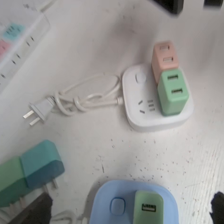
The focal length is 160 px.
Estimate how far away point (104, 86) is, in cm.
27.8
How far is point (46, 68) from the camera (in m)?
0.298
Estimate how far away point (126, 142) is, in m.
0.239
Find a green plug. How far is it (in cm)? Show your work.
Position in the image: (147, 221)
Edge pixels: (133, 220), (163, 221)
Size in the image = sqrt((163 - 133)^2 + (221 - 220)^2) = 30 px
Actual size ≈ 2.6 cm
Depth = focal length * actual size / size in the image = 160 * 2.6 / 30 = 13.9 cm
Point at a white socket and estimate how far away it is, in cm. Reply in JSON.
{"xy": [141, 115], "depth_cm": 22.2}
